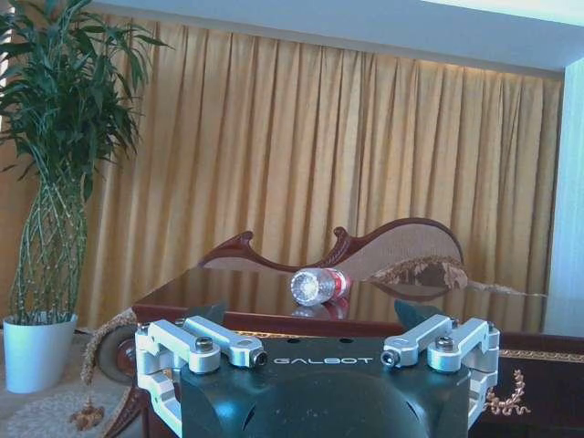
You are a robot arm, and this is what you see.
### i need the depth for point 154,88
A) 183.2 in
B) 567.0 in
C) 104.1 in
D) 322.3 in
C)

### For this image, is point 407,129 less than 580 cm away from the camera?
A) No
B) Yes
B)

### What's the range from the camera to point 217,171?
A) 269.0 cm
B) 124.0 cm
A)

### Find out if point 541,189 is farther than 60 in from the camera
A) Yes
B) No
A)

